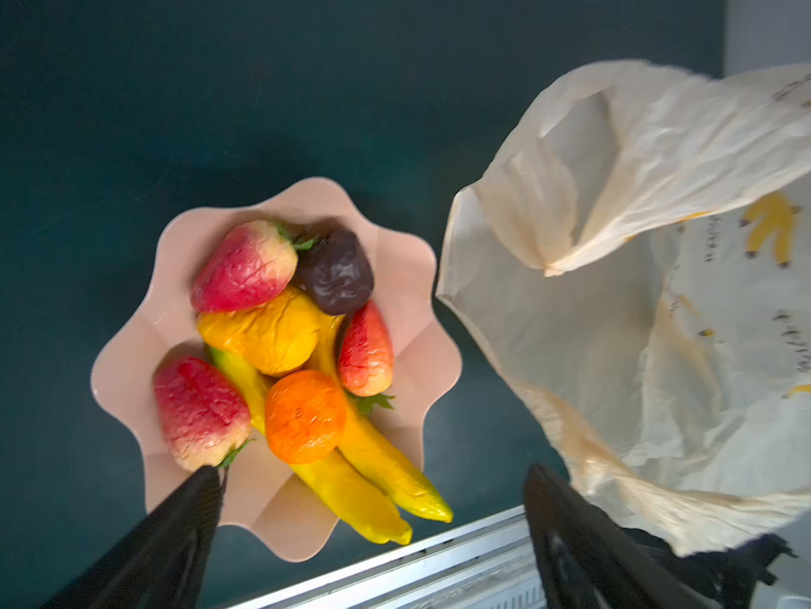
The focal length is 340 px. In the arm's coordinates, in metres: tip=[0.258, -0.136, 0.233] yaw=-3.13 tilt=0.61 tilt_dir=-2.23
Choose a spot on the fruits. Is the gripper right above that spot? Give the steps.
Fruits: pixel (280, 338)
Where the gripper would land: (279, 374)
Offset right in the image ≈ -0.001 m
Offset up in the image ≈ 0.026 m
Image right, in the arm's axes = (cos(yaw), sin(yaw)) = (cos(-3.13), sin(-3.13)) = (-1.000, -0.012)
Image up, in the arm's axes = (-sin(yaw), cos(yaw)) = (0.012, -1.000)
Move = offset right * image right + offset up * image up = -0.001 * (-1.000, -0.012) + 0.026 * (0.012, -1.000) = (0.001, -0.026) m
New position = tip + move = (0.258, -0.136) + (0.001, -0.026) = (0.259, -0.162) m
Distance to move = sqrt(0.001^2 + (-0.026)^2) = 0.026 m
Lined up (within 0.02 m)? 0.026 >= 0.02, so no
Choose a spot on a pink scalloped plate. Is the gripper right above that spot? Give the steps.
Pink scalloped plate: pixel (127, 363)
Where the gripper would land: (279, 374)
Offset right in the image ≈ -0.091 m
Offset up in the image ≈ 0.014 m
Image right, in the arm's axes = (cos(yaw), sin(yaw)) = (cos(-3.13), sin(-3.13)) = (-1.000, -0.012)
Image up, in the arm's axes = (-sin(yaw), cos(yaw)) = (0.012, -1.000)
Move = offset right * image right + offset up * image up = -0.091 * (-1.000, -0.012) + 0.014 * (0.012, -1.000) = (0.091, -0.013) m
New position = tip + move = (0.258, -0.136) + (0.091, -0.013) = (0.349, -0.149) m
Distance to move = sqrt(0.091^2 + (-0.013)^2) = 0.092 m
Lined up (within 0.02 m)? 0.092 >= 0.02, so no
